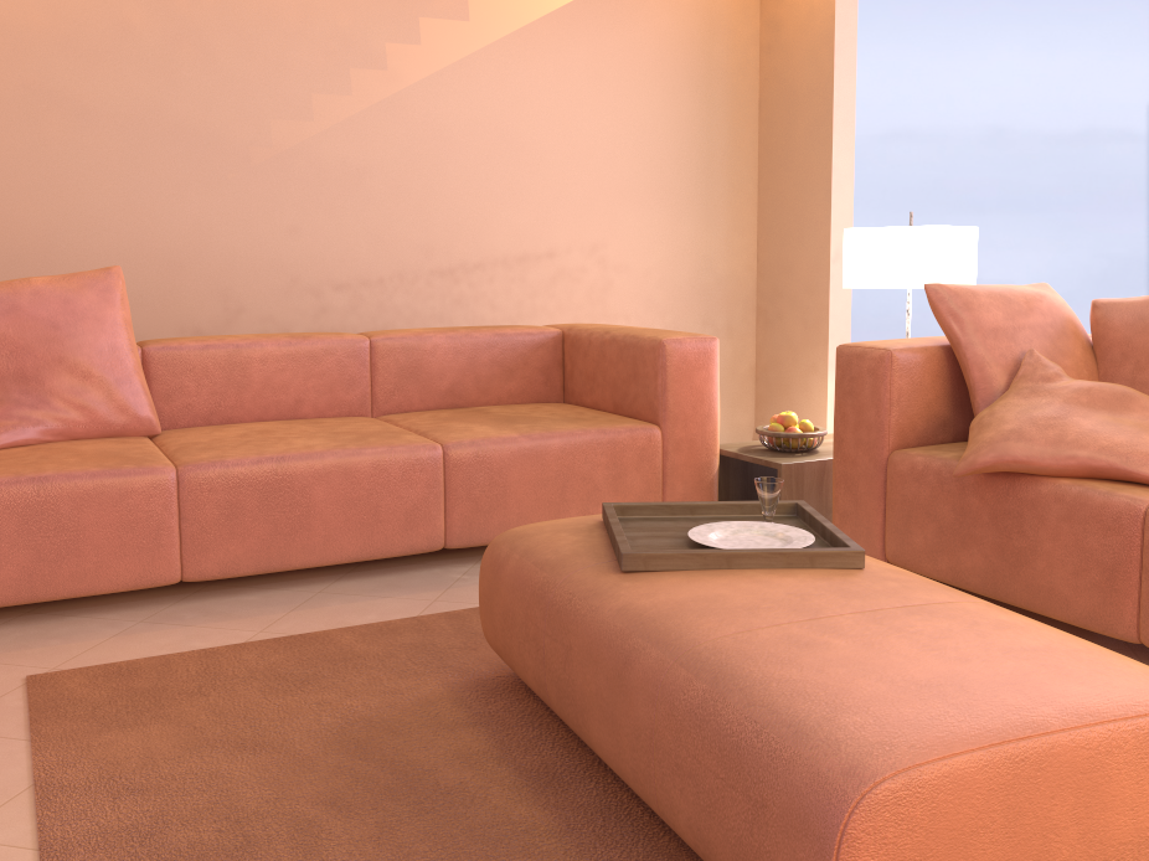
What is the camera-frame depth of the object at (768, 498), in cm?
229.9
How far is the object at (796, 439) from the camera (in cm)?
370.4
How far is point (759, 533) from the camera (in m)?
2.116
